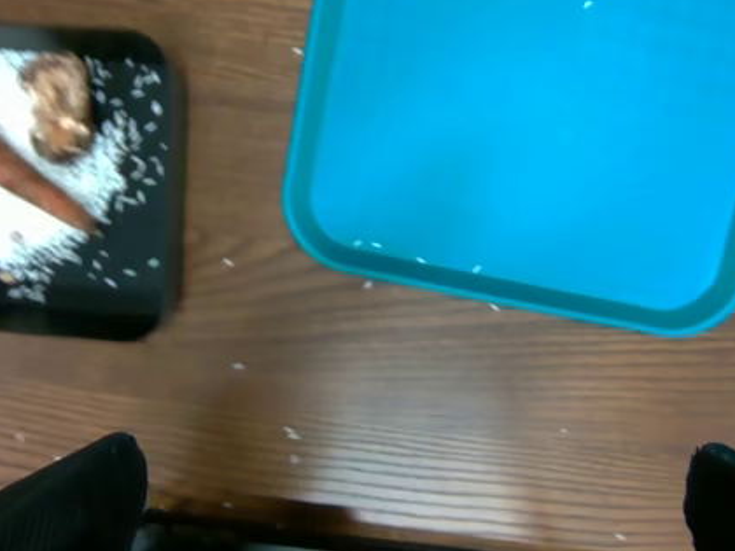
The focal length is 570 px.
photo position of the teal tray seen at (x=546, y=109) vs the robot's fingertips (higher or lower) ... Higher.
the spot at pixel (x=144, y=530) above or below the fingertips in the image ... Below.
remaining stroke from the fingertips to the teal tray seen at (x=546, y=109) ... 30.0 cm.
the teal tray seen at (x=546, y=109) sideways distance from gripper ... Right: 8.2 cm.
